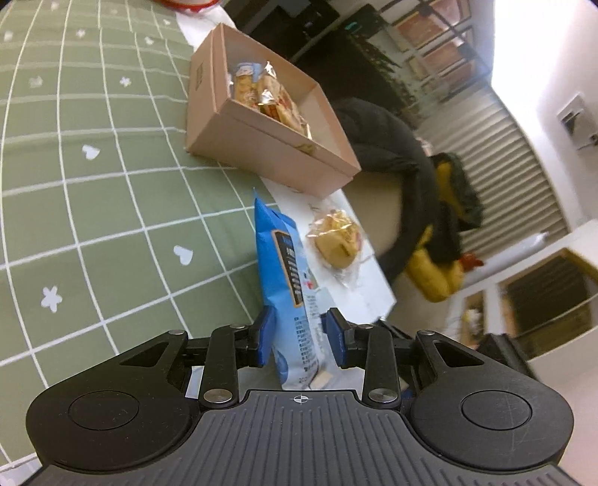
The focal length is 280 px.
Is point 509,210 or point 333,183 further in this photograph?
point 509,210

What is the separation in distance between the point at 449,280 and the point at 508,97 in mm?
3392

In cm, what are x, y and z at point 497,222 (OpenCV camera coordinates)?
(298.8, -37.6, 344.0)

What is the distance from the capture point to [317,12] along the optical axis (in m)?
1.652

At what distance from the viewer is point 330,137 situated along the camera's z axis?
1.202ft

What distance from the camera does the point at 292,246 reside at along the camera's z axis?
0.187m

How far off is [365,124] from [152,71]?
55.3cm

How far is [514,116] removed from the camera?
3.005 m

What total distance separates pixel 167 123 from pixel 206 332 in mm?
183

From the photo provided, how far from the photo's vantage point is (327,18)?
5.528 ft

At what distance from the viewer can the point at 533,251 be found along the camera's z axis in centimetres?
300.7

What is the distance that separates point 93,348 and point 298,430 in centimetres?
12.4

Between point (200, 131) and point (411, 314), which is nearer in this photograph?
point (200, 131)

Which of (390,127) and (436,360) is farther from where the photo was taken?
(390,127)

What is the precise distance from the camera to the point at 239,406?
5.7 centimetres

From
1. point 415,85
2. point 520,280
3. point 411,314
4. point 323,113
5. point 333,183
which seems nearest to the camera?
point 333,183

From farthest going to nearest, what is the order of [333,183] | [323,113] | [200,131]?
[323,113] → [333,183] → [200,131]

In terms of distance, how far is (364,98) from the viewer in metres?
1.795

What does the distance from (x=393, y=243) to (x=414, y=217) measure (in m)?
0.080

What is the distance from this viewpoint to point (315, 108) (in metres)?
0.388

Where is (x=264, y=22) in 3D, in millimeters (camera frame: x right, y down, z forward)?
(-289, -1849, 1747)

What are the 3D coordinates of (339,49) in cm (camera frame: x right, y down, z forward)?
(31.6, -155.9, 178.7)

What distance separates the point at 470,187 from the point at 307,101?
2.099 m
